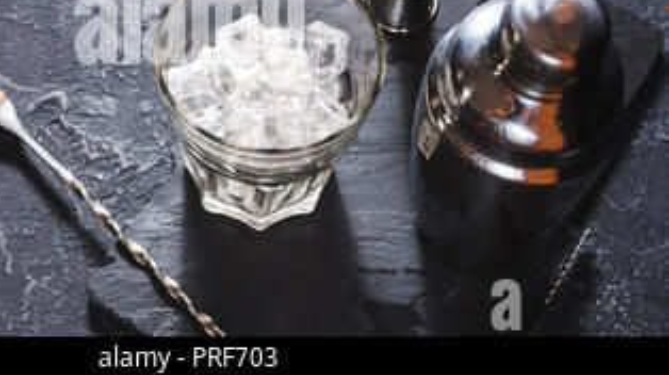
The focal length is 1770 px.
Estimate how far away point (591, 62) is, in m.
0.632
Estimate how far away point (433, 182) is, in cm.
69.8
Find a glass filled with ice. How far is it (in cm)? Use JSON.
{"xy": [267, 82], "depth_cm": 69.5}
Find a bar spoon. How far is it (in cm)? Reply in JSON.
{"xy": [103, 216], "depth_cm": 73.9}
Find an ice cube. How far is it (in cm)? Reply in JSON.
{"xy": [327, 50], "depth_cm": 71.3}
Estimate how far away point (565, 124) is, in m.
0.649
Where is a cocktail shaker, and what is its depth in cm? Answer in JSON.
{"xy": [514, 120], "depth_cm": 65.1}
